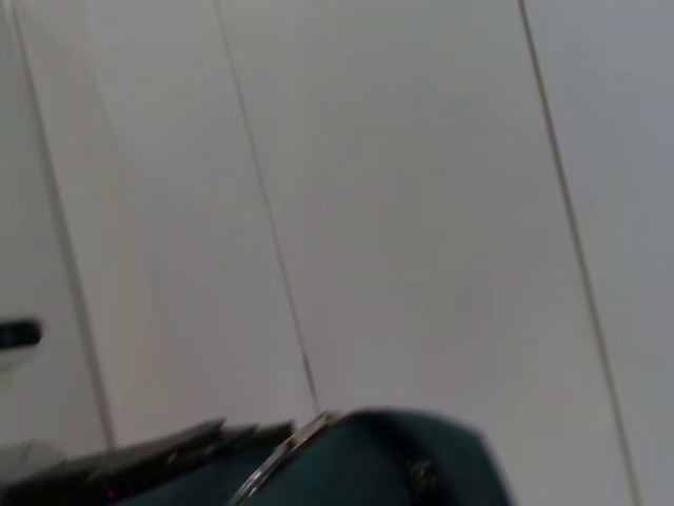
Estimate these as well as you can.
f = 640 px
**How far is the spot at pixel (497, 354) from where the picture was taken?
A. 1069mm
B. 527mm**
B

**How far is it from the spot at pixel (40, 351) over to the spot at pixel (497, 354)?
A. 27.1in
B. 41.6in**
B

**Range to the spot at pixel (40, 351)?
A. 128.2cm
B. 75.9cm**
A

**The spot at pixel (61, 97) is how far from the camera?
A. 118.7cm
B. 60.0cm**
A

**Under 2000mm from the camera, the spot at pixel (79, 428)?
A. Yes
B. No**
A

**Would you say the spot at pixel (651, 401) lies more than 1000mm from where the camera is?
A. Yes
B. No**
B

